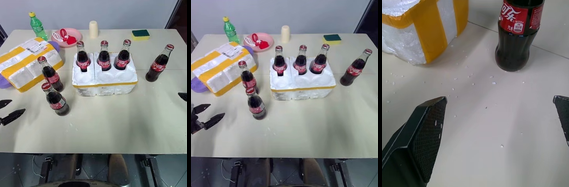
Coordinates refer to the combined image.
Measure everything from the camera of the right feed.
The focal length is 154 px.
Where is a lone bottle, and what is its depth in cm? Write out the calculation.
Pixel: (518, 35)
Opposite edges: (498, 30), (534, 37)
Size in the image = sqrt((534 - 498)^2 + (37 - 30)^2) = 37 px
Real size ≈ 5.2 cm
Depth = focal length * real size / size in the image = 154 * 5.2 / 37 = 21.6 cm
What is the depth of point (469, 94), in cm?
25.0
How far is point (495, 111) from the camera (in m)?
0.233
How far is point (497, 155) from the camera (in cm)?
19.9
